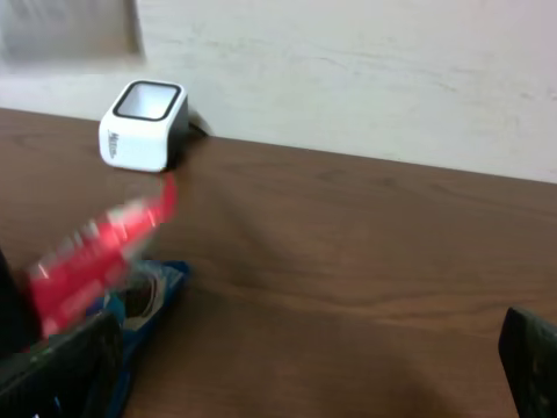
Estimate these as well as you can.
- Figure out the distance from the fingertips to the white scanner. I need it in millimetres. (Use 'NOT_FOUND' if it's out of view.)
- 433 millimeters
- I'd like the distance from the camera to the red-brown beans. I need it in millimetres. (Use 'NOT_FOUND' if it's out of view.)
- NOT_FOUND
